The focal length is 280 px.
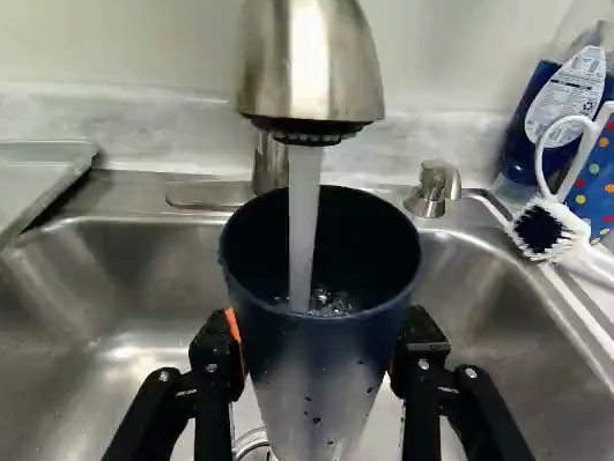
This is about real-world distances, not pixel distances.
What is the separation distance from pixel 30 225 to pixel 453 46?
20.64 inches

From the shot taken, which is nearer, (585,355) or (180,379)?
(180,379)

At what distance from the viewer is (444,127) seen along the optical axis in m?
0.384

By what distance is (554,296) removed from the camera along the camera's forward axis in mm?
258

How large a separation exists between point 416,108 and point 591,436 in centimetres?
39.0

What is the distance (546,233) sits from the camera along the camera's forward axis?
273 millimetres

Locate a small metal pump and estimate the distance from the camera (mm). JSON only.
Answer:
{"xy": [435, 190], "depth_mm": 333}

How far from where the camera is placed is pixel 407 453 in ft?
0.280

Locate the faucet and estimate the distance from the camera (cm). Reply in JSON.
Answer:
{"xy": [309, 50], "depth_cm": 8.4}

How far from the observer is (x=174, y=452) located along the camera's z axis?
30.5 centimetres

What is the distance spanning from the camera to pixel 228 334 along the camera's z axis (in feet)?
0.420

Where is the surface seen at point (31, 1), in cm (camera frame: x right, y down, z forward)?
(-30.8, -25.6, 31.4)

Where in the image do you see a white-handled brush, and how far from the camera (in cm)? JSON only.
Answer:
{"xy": [547, 225], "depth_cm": 27.4}

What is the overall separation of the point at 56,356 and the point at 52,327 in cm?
3.9

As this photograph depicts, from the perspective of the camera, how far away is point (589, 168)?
0.281 metres

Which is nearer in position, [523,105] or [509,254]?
[509,254]

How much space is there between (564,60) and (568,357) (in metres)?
0.331

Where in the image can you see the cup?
(318,333)

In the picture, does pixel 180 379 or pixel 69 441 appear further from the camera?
pixel 69 441

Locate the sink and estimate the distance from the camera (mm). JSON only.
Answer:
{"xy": [130, 326], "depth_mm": 382}

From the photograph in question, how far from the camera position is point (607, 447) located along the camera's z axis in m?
0.189

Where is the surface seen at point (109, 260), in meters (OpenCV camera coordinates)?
(-0.234, 0.036, 0.331)
